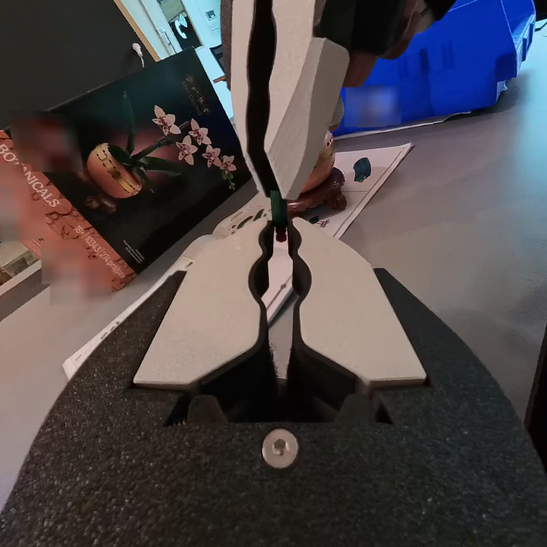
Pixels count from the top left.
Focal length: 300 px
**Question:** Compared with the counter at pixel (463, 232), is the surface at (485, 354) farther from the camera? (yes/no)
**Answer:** no

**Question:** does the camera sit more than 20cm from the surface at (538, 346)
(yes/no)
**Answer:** no

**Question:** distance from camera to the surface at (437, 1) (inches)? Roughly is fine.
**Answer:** 5in

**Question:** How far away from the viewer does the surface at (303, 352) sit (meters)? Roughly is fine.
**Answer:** 0.07m

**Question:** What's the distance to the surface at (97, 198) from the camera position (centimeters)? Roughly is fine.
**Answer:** 33cm

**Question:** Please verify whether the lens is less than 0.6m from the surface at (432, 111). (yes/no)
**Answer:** yes

